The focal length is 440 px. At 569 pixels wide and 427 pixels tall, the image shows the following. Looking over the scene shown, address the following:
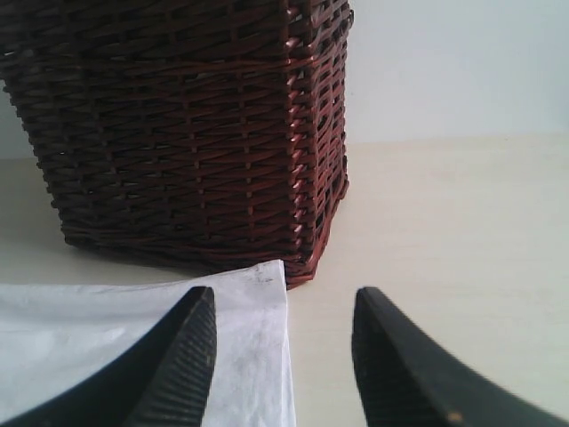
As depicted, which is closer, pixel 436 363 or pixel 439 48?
pixel 436 363

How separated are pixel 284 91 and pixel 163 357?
25.8 cm

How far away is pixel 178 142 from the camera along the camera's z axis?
35.9cm

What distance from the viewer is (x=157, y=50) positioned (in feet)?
1.054

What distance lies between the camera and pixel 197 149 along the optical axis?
35.9cm

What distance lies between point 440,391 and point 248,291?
1.031 feet

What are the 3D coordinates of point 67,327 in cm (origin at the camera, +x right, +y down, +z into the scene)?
(-18.0, 11.0, 36.8)

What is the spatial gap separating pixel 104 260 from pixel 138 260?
0.035 meters

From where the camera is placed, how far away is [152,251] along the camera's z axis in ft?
1.438

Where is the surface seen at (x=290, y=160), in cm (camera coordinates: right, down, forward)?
(0.6, -2.8, 34.5)

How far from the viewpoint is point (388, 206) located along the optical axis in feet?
1.704

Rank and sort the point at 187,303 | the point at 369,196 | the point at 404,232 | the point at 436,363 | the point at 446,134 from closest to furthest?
the point at 436,363 → the point at 187,303 → the point at 404,232 → the point at 369,196 → the point at 446,134

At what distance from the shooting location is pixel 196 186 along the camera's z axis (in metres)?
0.378

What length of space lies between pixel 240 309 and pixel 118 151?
173mm

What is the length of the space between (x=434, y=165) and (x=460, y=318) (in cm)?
28.3

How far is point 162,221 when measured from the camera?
415 mm

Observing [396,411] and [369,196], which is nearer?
[396,411]

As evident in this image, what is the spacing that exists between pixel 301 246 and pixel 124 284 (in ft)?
0.568

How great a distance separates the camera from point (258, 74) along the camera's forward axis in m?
0.312

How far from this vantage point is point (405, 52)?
2.010ft

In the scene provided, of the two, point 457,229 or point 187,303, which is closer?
point 187,303

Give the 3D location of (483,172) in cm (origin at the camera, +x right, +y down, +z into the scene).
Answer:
(26.4, -3.1, 58.2)

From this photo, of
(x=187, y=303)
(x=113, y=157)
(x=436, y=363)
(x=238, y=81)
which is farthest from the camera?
(x=113, y=157)
